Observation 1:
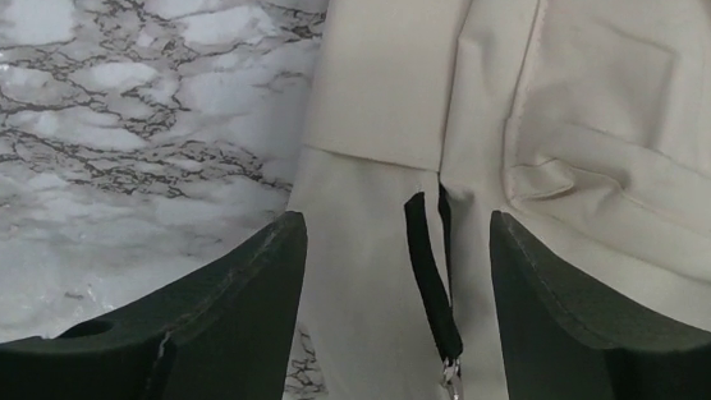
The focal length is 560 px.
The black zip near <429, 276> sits 22 millimeters from the gripper's fingertips.
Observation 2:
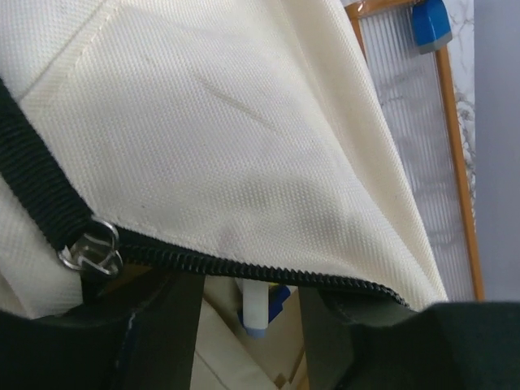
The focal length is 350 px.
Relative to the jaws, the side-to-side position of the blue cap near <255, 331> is 1 millimeter right.
